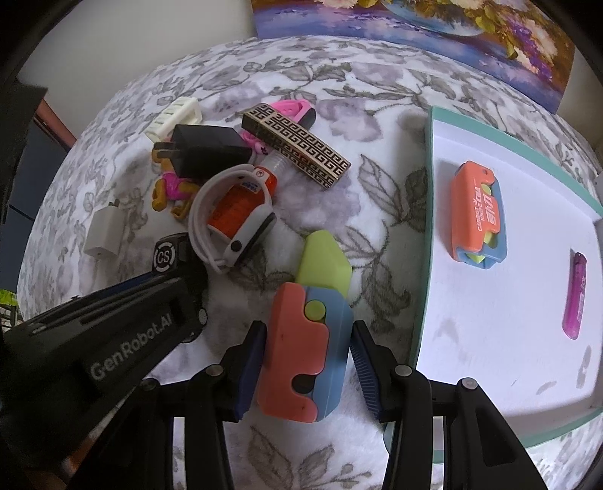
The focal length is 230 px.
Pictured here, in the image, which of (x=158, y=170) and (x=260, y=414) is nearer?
(x=260, y=414)

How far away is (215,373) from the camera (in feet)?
0.236

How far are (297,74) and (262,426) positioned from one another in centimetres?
31.5

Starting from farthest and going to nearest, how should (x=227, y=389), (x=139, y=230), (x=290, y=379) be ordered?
(x=139, y=230)
(x=290, y=379)
(x=227, y=389)

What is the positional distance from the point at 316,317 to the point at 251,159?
13.2 centimetres

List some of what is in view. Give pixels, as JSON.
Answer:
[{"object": "pale wall", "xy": [132, 56]}]

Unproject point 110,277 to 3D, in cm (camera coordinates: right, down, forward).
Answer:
(-17.9, 1.1, 15.7)

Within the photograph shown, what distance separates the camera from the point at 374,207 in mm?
142

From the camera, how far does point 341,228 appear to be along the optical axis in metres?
0.141

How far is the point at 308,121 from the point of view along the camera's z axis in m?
0.163

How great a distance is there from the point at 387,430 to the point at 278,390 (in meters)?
0.070

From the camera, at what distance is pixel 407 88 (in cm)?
17.7

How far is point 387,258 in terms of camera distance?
0.132 m

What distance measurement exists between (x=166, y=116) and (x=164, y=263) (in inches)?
5.51

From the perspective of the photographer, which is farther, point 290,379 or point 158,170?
point 158,170

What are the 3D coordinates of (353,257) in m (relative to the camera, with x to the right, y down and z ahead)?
(0.028, -0.005, 0.135)

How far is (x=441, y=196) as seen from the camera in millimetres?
136

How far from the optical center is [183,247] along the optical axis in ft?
0.422
